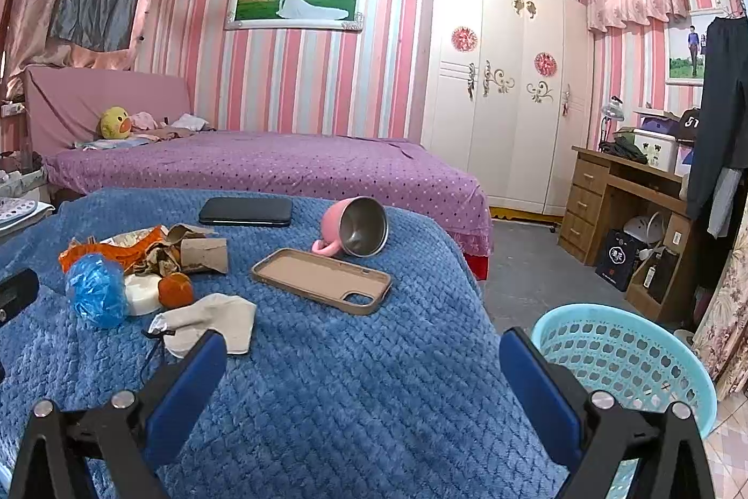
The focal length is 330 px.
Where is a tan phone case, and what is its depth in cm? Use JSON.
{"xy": [320, 279], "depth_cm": 36.4}
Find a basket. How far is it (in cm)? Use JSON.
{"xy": [615, 351], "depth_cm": 32.6}
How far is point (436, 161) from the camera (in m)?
1.609
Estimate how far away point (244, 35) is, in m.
2.631
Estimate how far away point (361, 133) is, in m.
3.004
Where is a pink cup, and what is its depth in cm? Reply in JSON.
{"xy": [353, 223], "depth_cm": 46.4}
